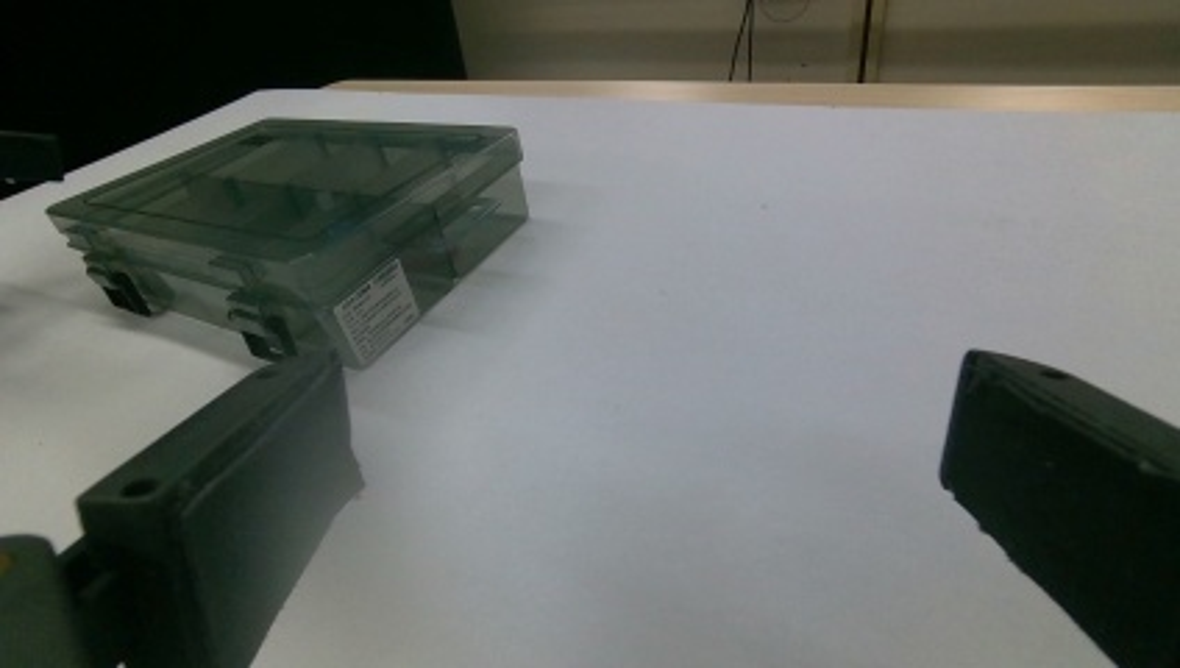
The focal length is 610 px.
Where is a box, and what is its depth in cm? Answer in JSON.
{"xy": [357, 237], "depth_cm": 22.3}
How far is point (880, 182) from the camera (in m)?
0.280
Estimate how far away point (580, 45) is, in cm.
160.6
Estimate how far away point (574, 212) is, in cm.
31.0
